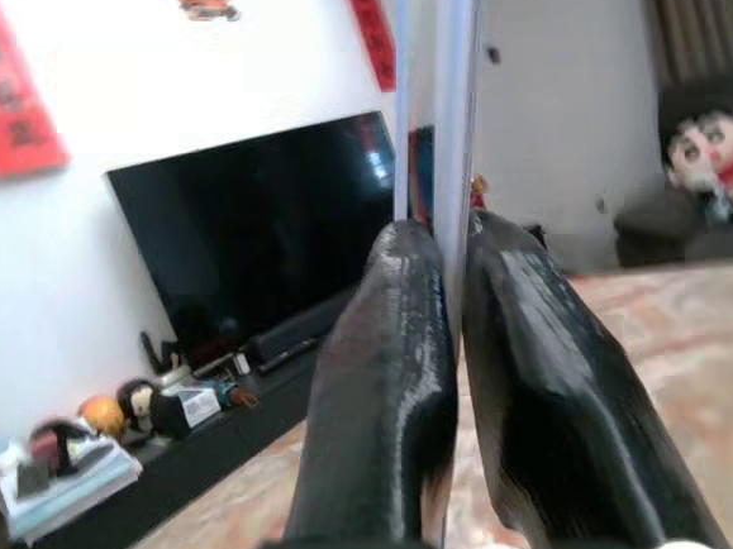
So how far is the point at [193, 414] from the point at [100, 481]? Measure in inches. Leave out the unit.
9.3
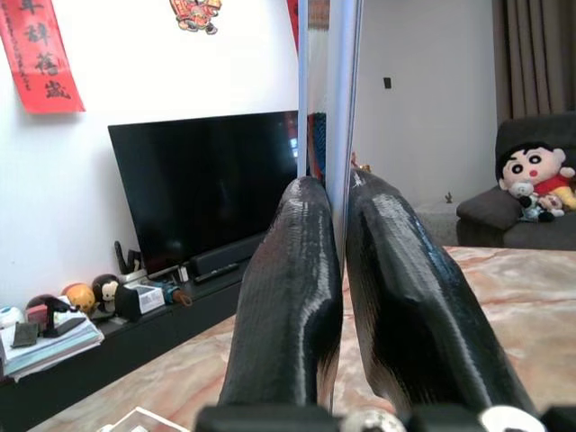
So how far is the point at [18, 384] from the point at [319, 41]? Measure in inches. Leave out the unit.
48.4
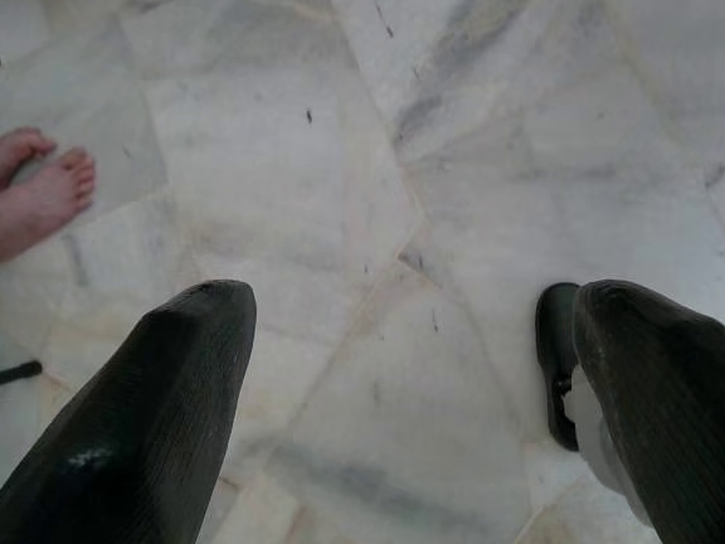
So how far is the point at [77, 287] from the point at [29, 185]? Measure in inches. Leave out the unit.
7.4
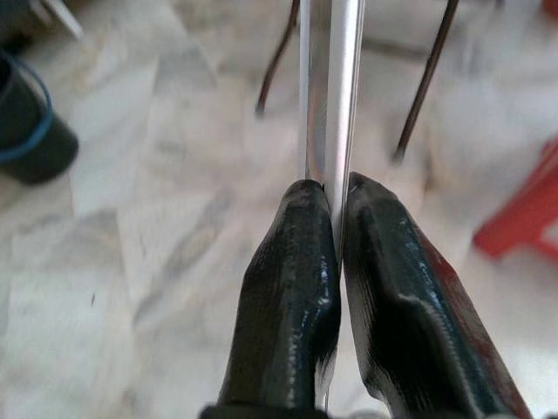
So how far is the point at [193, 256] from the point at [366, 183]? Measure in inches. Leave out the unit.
32.5
